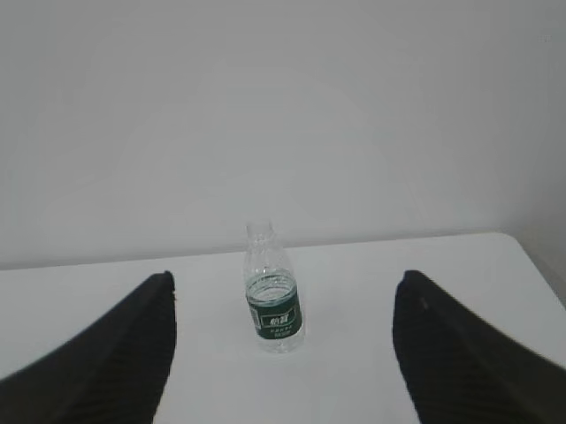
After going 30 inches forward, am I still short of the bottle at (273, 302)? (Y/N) N.
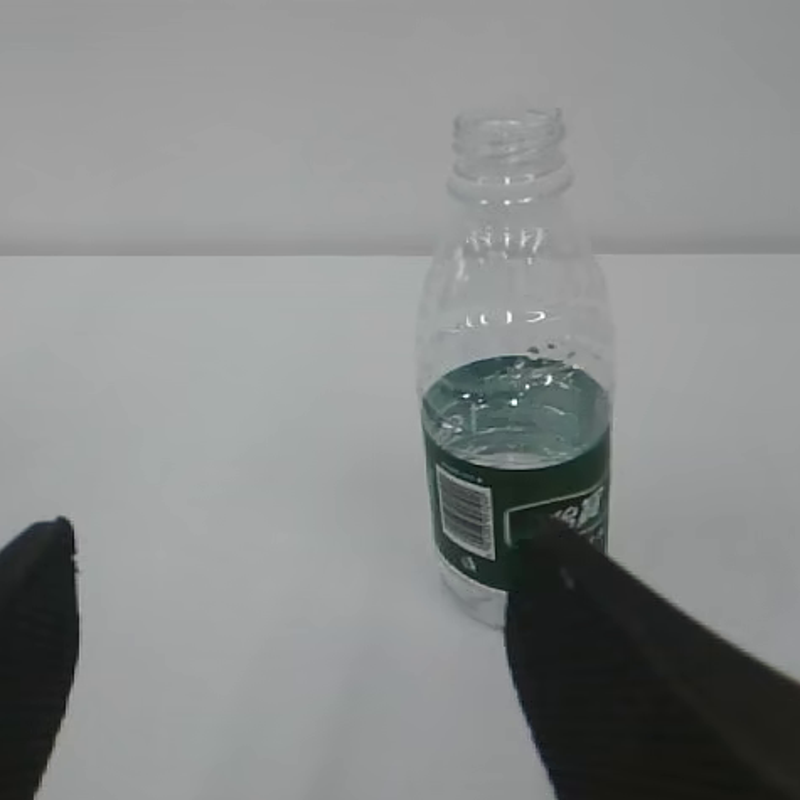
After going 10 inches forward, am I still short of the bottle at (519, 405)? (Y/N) N.
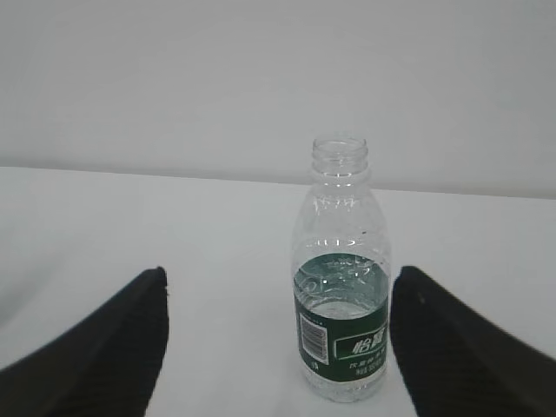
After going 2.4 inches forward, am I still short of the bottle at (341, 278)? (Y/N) Y.
